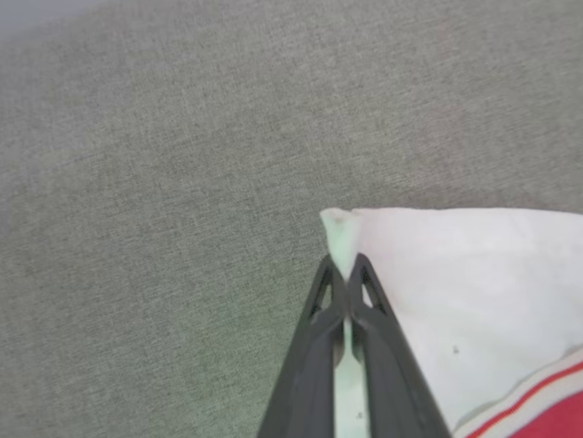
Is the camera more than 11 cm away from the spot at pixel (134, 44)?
yes
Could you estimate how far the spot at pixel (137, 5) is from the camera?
17.3 cm
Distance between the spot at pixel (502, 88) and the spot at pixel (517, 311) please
10.3 cm
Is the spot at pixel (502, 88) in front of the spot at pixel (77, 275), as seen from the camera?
yes
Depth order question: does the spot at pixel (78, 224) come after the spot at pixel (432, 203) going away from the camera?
yes
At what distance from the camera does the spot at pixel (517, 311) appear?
13.1 cm
